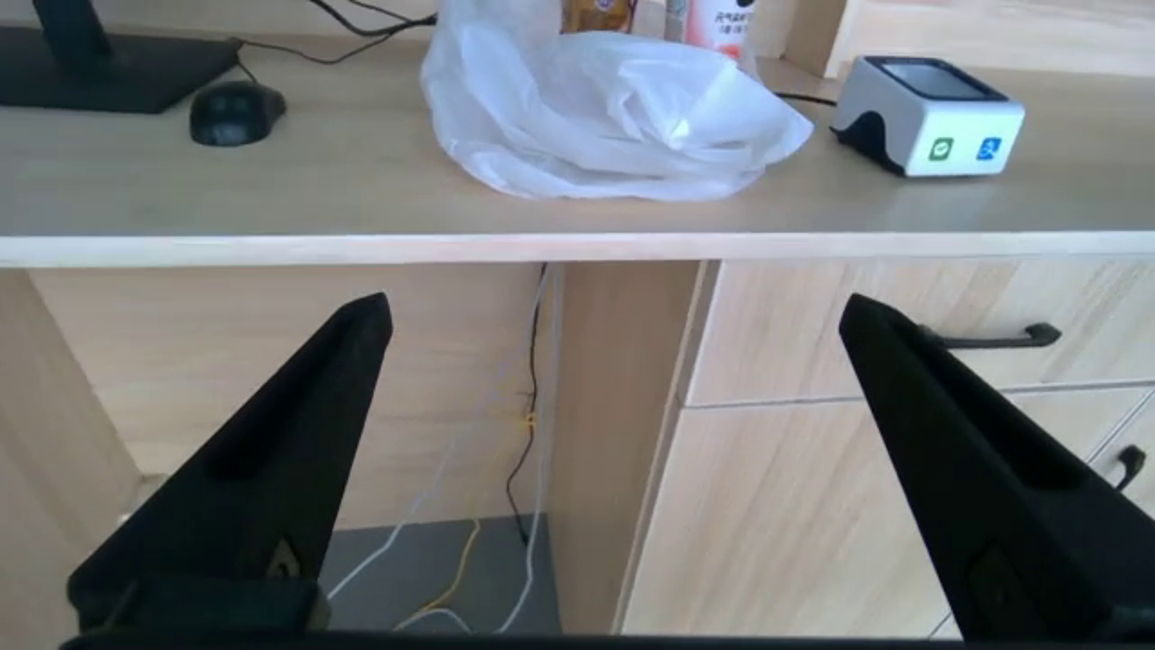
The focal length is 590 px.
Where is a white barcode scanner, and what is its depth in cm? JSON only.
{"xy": [930, 111], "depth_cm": 42.8}
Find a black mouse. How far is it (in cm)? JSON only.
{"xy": [237, 111], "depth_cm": 40.5}
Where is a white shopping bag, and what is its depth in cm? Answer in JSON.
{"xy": [614, 109], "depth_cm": 27.8}
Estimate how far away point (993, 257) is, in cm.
41.2
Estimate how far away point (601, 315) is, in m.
0.652
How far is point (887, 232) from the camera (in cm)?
38.0
